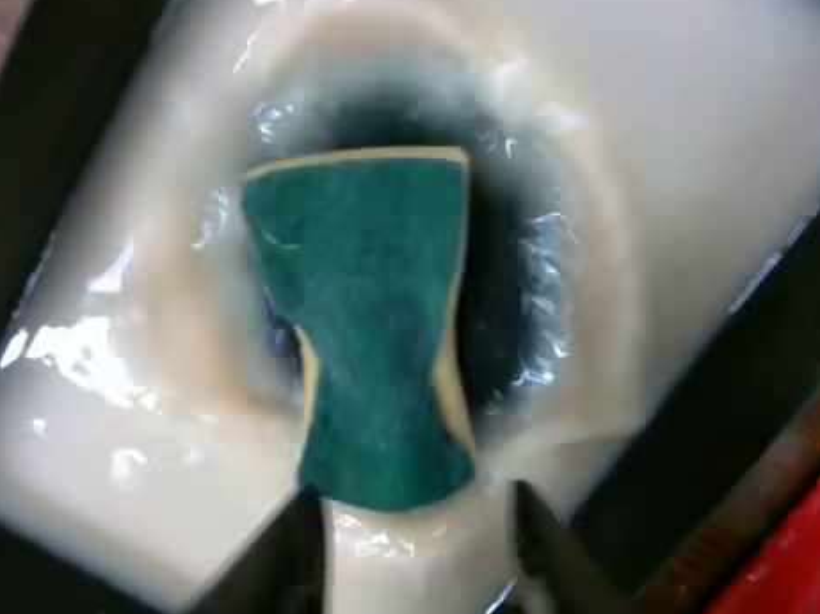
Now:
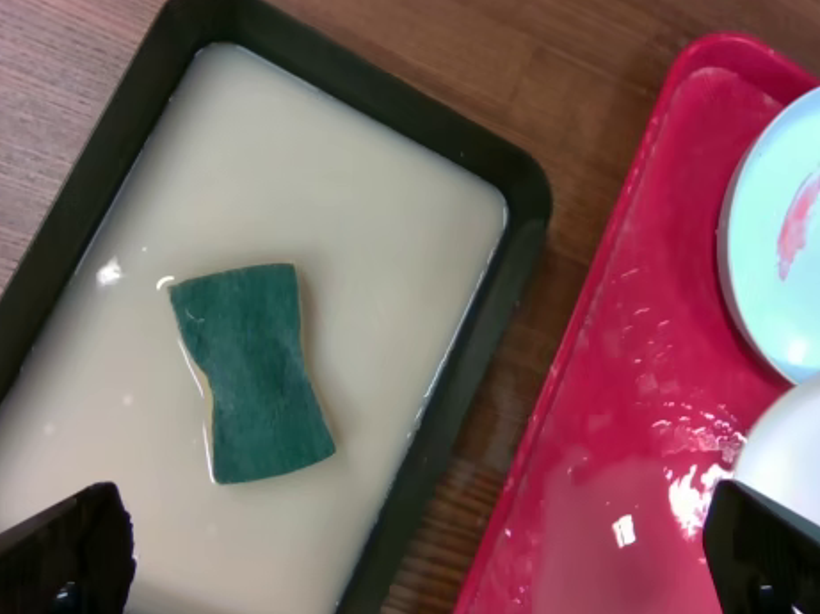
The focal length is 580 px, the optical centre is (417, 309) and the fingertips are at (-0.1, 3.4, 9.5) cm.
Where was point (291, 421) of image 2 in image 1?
[421, 430]
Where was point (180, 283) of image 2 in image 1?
[259, 175]
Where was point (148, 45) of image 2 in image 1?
out of view
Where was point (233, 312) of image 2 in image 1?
[345, 240]
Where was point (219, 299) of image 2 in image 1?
[323, 215]
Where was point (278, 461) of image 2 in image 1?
[389, 491]
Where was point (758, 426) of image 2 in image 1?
out of view
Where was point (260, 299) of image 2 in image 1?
[394, 223]
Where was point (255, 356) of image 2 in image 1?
[372, 321]
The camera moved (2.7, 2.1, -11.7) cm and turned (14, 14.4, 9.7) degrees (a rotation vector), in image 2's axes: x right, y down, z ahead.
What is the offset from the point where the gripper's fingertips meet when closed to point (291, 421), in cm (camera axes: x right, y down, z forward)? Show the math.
Match in image 1: (421, 430)
Lens distortion: small
Corrected for the turn = (421, 430) rotated by (-14, -14.4, -9.7) degrees = (302, 605)
Shift in y = 605 − 421 = 184 px
Pixels from centre = 605 − 309 = 296 px
Depth = (focal length × move down − pixels from centre × move ahead) / shift = (580 × 2.1 − 296 × (-11.7)) / 184 = (1218 − (-3463.2)) / 184 = 4681.2 / 184 = 25.4 cm
Right of the camera = (x − centre x) × depth / focal length = (291 − 417) × 25.4 / 580 = -5.5 cm
Down from the camera = (y − centre y) × depth / focal length = (421 − 309) × 25.4 / 580 = 4.9 cm
From the fingertips = (right, down, depth) − fingertips = (-5.5, 4.9, 25.4) − (-0.1, 3.4, 9.5) = (-5.4, 1.5, 15.9) cm
Is that point where the fingertips would close? no
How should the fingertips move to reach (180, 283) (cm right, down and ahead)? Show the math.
Match in image 1: (259, 175)
Lens distortion: small
Corrected for the turn = (259, 175) rotated by (-14, -14.4, -9.7) degrees = (82, 356)
Shift in x = 82 − 180 = -98 px
Pixels from centre = 82 − 417 = -335 px
Depth = (focal length × move right − pixels from centre × move ahead) / shift = (580 × 2.7 − (-335) × (-11.7)) / (-98) = (1566 − 3919.5) / (-98) = -2353.5 / (-98) = 24.0 cm
Right of the camera = (x − centre x) × depth / focal length = (180 − 417) × 24.0 / 580 = -9.8 cm
Down from the camera = (y − centre y) × depth / focal length = (283 − 309) × 24.0 / 580 = -1.1 cm
From the fingertips = (right, down, depth) − fingertips = (-9.8, -1.1, 24.0) − (-0.1, 3.4, 9.5) = (-9.7, -4.5, 14.5) cm
Is that point where the fingertips would close? no
